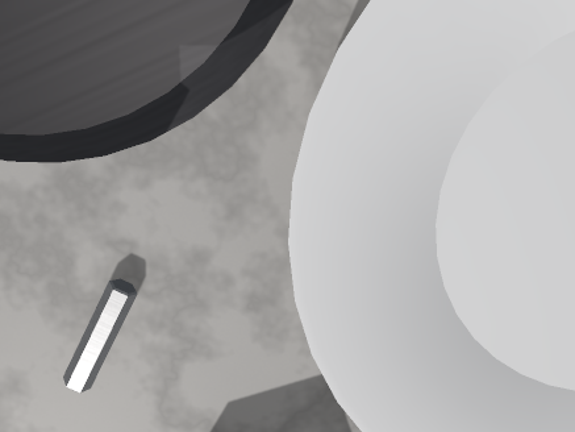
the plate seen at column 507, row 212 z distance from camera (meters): 0.200
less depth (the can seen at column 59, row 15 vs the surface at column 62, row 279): can seen at column 59, row 15
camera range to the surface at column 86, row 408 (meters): 0.218
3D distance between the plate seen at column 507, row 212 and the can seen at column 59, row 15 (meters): 0.164
